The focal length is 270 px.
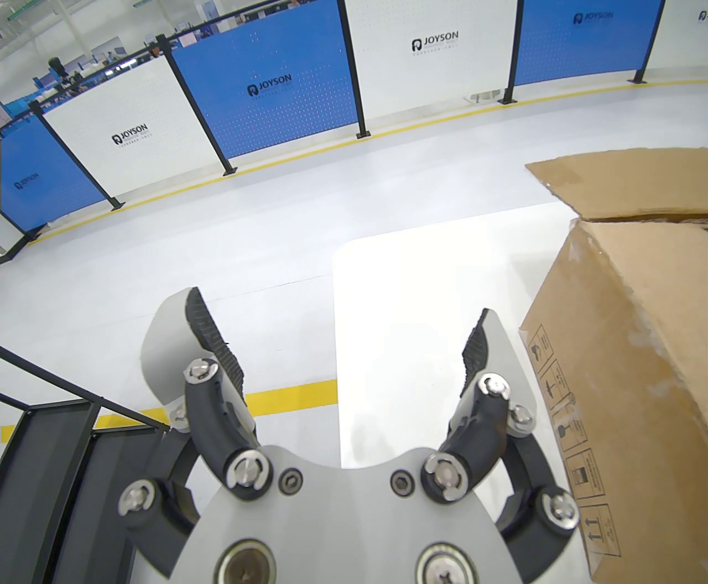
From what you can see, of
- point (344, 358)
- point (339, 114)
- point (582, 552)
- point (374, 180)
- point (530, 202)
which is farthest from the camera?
point (339, 114)

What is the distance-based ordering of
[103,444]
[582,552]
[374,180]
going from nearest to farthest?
[582,552] < [103,444] < [374,180]

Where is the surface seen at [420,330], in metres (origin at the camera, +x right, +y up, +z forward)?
(0.101, -0.043, 0.343)

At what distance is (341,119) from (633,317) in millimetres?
2818

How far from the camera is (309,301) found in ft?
4.508

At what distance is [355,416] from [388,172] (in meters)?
2.037

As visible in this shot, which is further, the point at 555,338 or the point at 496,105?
the point at 496,105

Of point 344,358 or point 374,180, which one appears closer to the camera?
point 344,358

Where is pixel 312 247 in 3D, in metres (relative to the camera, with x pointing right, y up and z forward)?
(-0.185, 0.305, 1.629)

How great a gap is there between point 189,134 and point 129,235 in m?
1.087

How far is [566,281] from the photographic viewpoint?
205mm

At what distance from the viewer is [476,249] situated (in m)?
0.415

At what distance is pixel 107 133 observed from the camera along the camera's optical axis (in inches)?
90.79

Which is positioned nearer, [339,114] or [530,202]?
[530,202]

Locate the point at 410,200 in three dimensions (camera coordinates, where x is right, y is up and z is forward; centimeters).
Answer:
(44.1, 63.1, 171.8)

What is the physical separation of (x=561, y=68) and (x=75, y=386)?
13.001 ft

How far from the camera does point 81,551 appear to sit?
0.750 meters

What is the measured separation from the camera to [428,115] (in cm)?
248.6

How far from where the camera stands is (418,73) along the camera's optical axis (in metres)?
2.195

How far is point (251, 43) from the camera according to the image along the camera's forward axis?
1.971m

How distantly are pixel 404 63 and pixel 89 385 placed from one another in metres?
3.168

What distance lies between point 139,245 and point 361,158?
1.986 metres

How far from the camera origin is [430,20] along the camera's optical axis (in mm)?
1930
